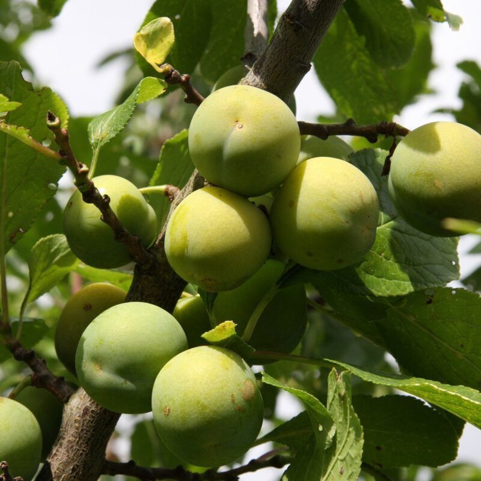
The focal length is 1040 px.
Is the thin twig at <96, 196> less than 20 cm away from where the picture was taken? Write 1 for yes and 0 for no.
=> 0
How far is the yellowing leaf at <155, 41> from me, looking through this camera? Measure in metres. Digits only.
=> 0.365
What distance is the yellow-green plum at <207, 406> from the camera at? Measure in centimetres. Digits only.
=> 32.5
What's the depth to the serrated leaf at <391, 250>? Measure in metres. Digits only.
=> 0.383
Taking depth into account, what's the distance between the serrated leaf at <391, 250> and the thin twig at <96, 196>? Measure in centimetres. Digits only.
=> 11.0
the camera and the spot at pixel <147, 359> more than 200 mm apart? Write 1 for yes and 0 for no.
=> 1
